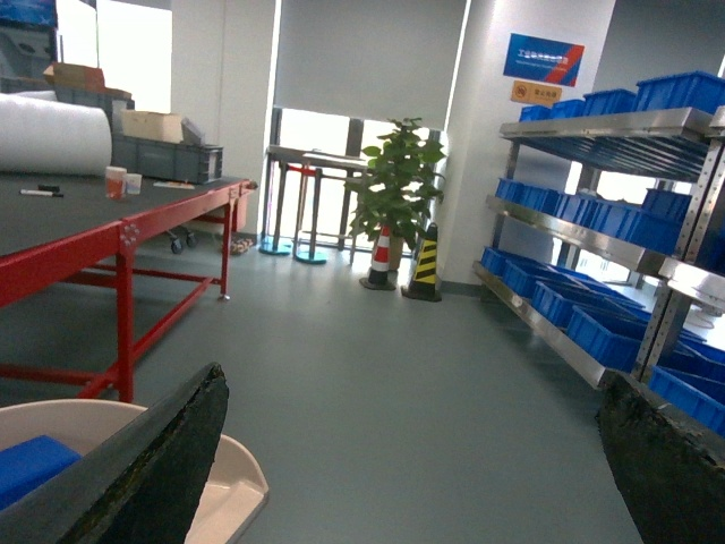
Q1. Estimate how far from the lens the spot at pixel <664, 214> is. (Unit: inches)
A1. About 89.0 inches.

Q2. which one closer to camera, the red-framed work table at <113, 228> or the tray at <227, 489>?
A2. The tray.

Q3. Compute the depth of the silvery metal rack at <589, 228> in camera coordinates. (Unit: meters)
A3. About 2.422 meters.

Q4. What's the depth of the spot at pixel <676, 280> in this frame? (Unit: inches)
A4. About 69.1 inches.

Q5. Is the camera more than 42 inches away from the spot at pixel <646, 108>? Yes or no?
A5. Yes.

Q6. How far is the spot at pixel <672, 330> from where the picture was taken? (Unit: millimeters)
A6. About 1886 millimeters.

